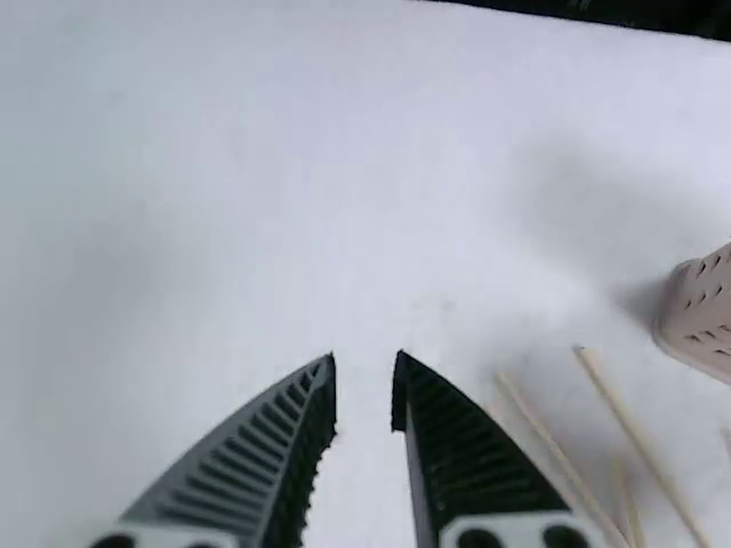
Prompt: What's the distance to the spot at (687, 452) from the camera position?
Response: 311 mm

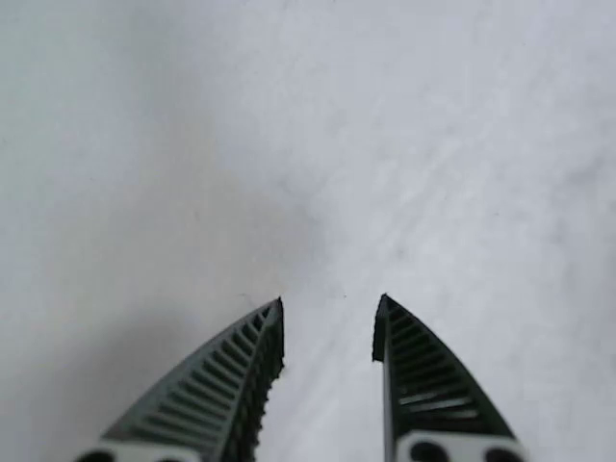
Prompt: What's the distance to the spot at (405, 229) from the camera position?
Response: 159 mm

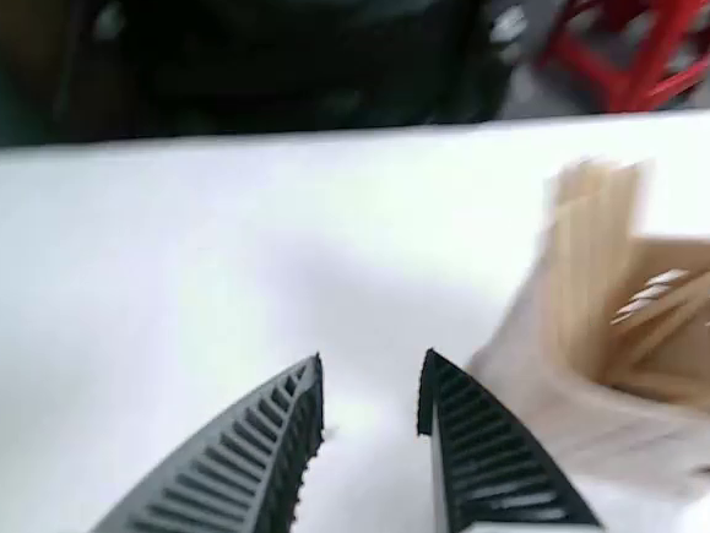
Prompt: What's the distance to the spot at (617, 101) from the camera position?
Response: 1303 mm

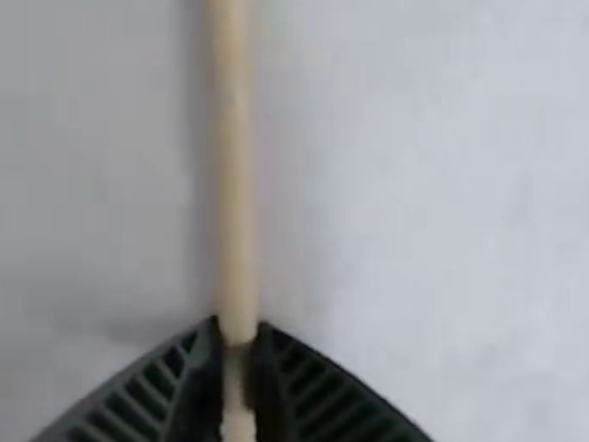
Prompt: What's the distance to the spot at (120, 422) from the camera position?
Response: 101 mm

